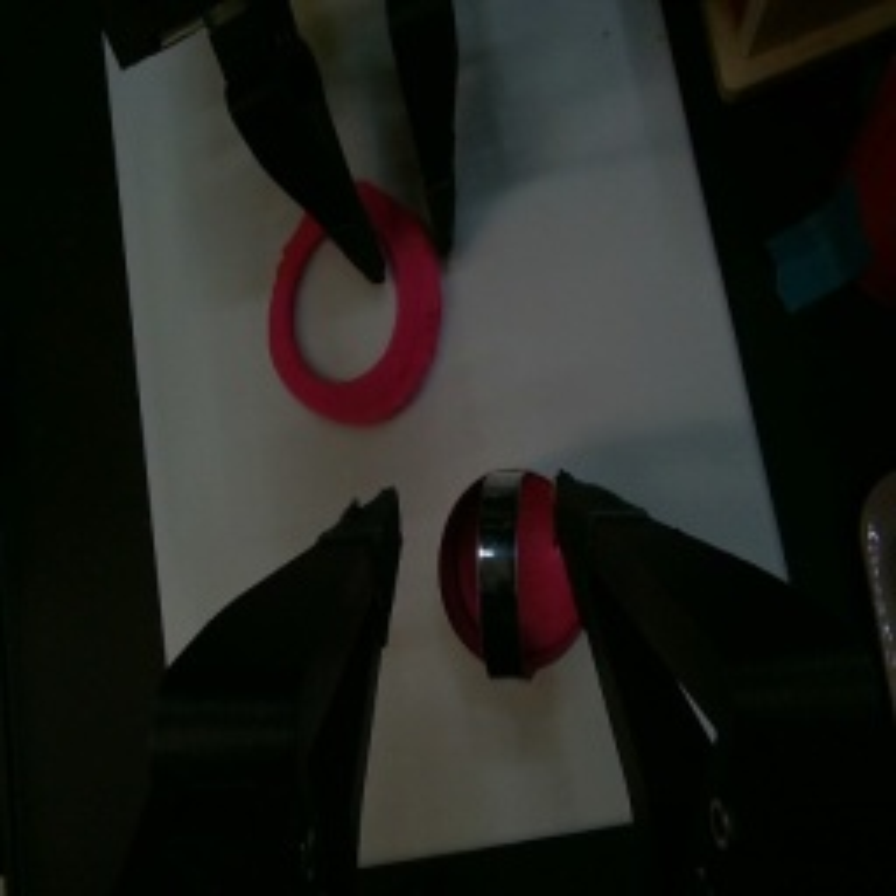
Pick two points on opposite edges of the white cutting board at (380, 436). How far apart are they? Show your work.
True size: about 27.5 cm
Endpoints: (147, 468), (743, 388)
Apparent size = sqrt((743 - 147)^2 + (468 - 388)^2) = 601 px
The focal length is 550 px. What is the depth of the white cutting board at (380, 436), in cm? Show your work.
Distance = focal length * true size / apparent size = 550 * 27.5 / 601 = 25.2 cm
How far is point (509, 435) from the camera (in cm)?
23.5
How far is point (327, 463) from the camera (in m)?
0.252
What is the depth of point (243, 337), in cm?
26.5
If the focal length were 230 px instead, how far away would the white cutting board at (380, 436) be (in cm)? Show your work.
Distance = focal length * true size / apparent size = 230 * 27.5 / 601 = 10.5 cm
